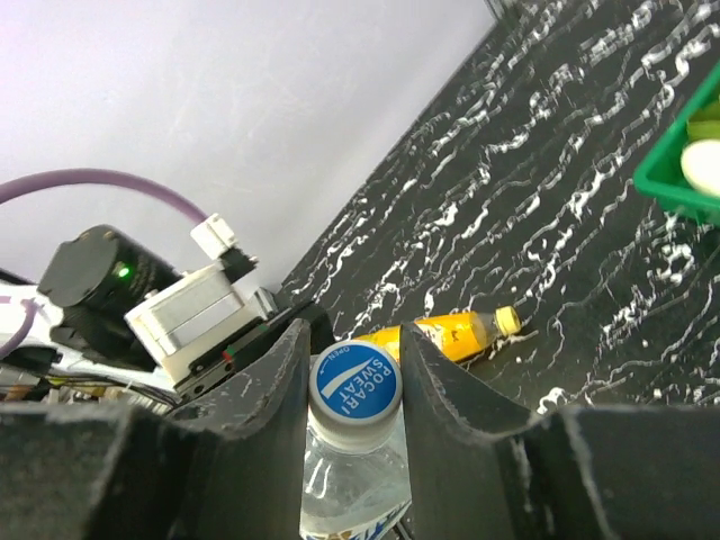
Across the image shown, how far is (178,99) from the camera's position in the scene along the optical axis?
68.6cm

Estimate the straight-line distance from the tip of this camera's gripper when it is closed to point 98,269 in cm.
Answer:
18.2

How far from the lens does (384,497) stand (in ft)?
0.532

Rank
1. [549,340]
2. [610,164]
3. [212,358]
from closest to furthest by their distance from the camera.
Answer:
[212,358] < [549,340] < [610,164]

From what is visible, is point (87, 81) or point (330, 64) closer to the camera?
point (87, 81)

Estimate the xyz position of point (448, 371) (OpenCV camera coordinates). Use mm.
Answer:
(19, 21, 97)

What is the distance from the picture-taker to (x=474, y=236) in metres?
0.619

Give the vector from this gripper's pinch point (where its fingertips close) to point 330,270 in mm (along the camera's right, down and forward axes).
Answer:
(-60, -27, 646)

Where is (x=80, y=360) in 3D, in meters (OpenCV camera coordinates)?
(-0.326, 0.099, 0.501)

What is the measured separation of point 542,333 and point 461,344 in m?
0.091

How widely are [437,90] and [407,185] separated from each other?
0.218 meters

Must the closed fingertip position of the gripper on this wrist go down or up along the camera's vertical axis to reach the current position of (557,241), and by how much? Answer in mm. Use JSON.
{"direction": "up", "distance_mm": 60}

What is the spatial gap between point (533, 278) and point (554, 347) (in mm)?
91

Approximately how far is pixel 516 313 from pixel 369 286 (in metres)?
0.257

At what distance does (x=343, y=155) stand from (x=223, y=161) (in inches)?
8.87

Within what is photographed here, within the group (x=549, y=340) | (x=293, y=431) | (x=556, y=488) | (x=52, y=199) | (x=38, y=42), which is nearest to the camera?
(x=556, y=488)

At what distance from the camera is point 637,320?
0.438 metres

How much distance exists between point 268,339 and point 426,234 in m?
0.463

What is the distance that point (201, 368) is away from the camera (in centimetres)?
24.3

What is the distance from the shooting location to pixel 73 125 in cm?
64.6

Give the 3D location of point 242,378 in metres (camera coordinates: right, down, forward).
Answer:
(-0.026, 0.022, 0.094)

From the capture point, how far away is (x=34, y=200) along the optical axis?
2.208 ft

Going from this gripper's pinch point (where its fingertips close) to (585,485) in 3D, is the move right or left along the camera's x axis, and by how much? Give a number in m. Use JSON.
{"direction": "right", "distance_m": 0.019}

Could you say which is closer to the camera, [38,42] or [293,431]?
[293,431]

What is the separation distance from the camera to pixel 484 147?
26.95 inches

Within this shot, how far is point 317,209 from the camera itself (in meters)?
0.882

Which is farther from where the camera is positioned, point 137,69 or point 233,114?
point 233,114
